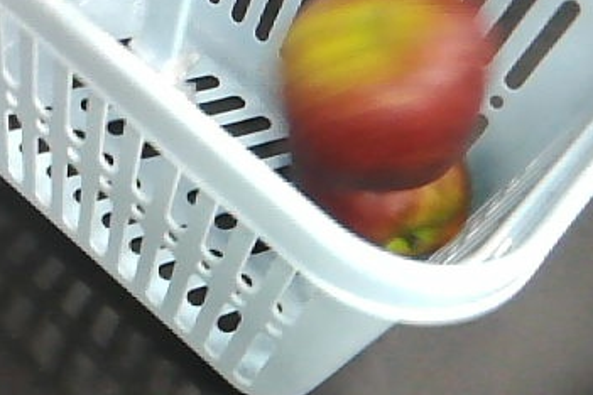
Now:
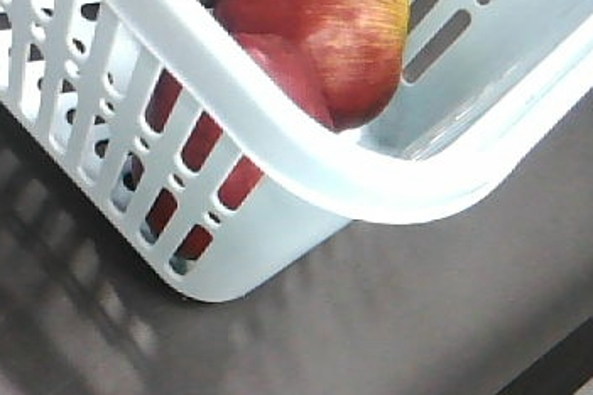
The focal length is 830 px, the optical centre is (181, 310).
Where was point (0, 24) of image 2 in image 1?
[69, 173]
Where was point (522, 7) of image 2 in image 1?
[534, 108]
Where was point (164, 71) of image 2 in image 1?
[217, 206]
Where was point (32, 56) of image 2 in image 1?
[98, 198]
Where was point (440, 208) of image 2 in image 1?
[476, 305]
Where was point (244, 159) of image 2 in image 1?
[297, 275]
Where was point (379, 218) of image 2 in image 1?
[420, 319]
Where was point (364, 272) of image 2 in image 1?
[419, 361]
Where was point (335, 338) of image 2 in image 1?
out of view
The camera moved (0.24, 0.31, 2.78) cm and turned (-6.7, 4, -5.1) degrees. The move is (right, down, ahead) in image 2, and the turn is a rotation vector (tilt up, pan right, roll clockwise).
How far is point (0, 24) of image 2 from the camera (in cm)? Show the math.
In image 1: (69, 173)
Lens distortion: small
Without the rotation = (69, 173) rotated by (6.7, -4, 5.1) degrees = (23, 56)
Shift in y = 56 - 24 = 32 px
Pixels from centre = 56 - 310 = -254 px
Depth = (focal length * move down - pixels from centre * move ahead) / shift = (830 * 0.31 - (-254) * 2.78) / 32 = (257.3 - (-706.12)) / 32 = 963.42 / 32 = 30.1 cm
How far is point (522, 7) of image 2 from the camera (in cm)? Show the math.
In image 1: (534, 108)
Lens distortion: small
Without the rotation = (534, 108) rotated by (6.7, -4, 5.1) degrees = (499, 39)
Shift in y = 39 - 7 = 32 px
Pixels from centre = 39 - 310 = -271 px
Depth = (focal length * move down - pixels from centre * move ahead) / shift = (830 * 0.31 - (-271) * 2.78) / 32 = (257.3 - (-753.38)) / 32 = 1010.68 / 32 = 31.6 cm
